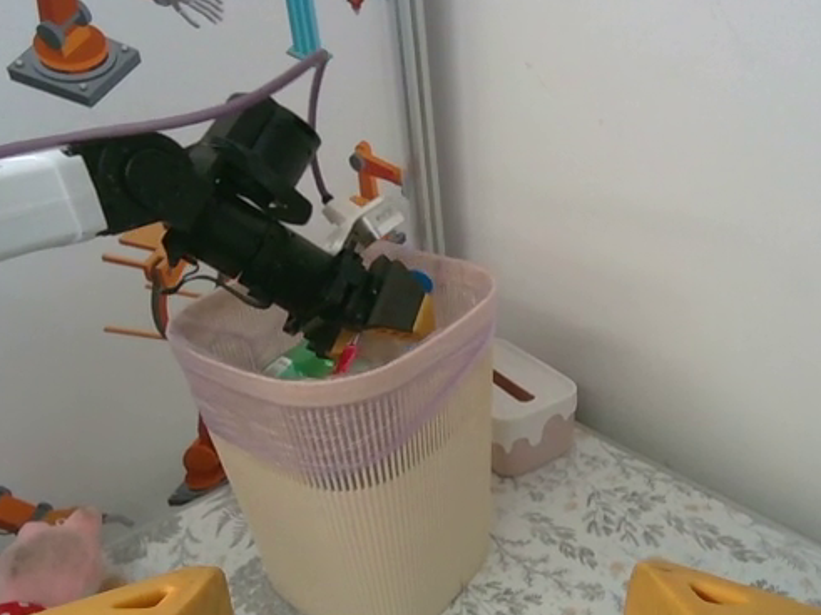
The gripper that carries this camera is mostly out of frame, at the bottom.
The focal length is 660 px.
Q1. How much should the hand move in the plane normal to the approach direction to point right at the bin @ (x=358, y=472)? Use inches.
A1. 2 inches to the left; 9 inches down

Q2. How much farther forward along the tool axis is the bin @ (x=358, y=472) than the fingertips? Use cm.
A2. 34 centimeters

